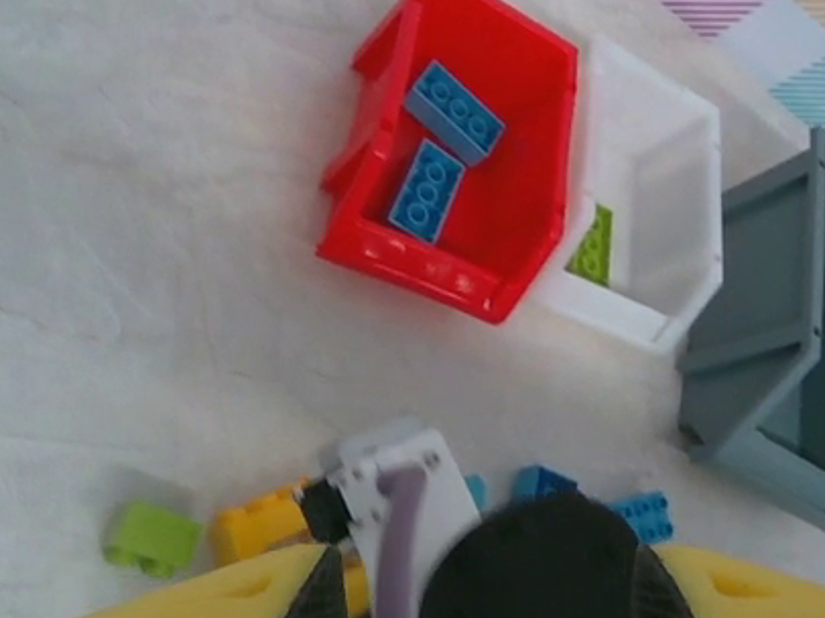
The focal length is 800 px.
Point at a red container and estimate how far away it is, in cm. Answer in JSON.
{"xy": [502, 230], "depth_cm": 49.2}
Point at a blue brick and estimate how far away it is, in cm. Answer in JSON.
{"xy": [458, 118], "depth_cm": 50.3}
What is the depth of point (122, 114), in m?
0.407
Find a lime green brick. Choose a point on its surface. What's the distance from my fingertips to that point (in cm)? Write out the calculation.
Where the fingertips would meet: pixel (490, 587), depth ≈ 9.3 cm
Lime green brick: pixel (151, 537), depth ≈ 33.0 cm
Ahead = object depth − fingertip depth = 33.0 − 9.3 = 23.7 cm
Right of the fingertips ≈ -13.9 cm
Down from the fingertips ≈ 7.0 cm
Straight-line distance = √(ahead² + right² + down²) = √(23.7² + (-13.9)² + 7.0²) = 28.4 cm
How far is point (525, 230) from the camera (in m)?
0.468
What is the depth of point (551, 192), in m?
0.458
